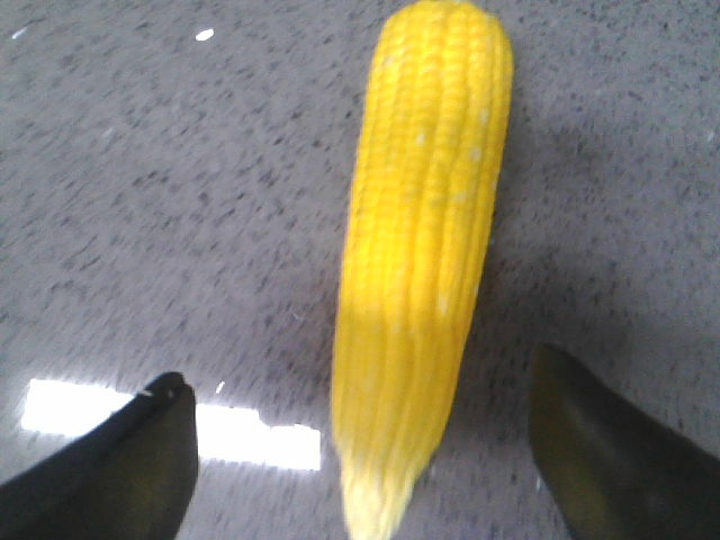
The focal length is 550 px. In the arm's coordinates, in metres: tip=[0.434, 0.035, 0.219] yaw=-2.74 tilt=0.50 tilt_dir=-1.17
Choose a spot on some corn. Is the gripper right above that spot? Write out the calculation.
Corn: pixel (431, 145)
Spot straight below the gripper: (369, 385)
Gap right in the picture ≈ 0.022 m
Gap up in the picture ≈ 0.075 m
Picture right, in the arm's axes = (cos(yaw), sin(yaw)) = (cos(-2.74), sin(-2.74)) = (-0.920, -0.391)
Picture up, in the arm's axes = (-sin(yaw), cos(yaw)) = (0.391, -0.920)
Move = gap right * picture right + gap up * picture up = 0.022 * (-0.920, -0.391) + 0.075 * (0.391, -0.920) = (0.009, -0.078) m
Target = tip + move = (0.434, 0.035) + (0.009, -0.078) = (0.443, -0.043) m
Distance to move = sqrt(0.009^2 + (-0.078)^2) = 0.079 m
Lined up (within 0.02 m)? 0.079 >= 0.02, so no
